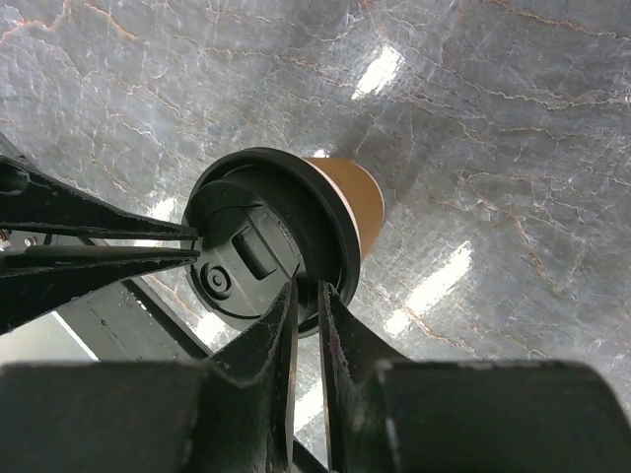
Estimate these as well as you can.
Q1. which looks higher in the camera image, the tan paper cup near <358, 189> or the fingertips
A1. The tan paper cup near <358, 189>

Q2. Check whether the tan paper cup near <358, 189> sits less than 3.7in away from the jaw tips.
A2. Yes

